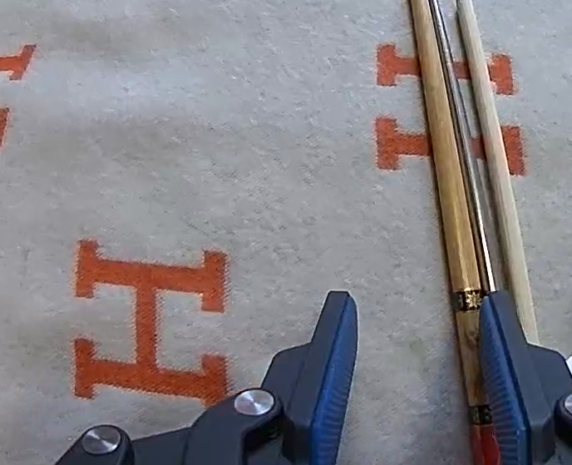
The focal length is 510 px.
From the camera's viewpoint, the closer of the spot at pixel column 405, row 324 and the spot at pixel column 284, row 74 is the spot at pixel column 405, row 324.
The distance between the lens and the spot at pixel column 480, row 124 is 5.7 inches.
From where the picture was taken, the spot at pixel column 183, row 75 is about 6.2 inches away.
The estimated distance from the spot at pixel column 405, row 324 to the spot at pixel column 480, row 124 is 2.6 inches.
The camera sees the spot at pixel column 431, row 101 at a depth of 5.7 inches.
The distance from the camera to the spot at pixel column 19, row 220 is 5.8 inches.
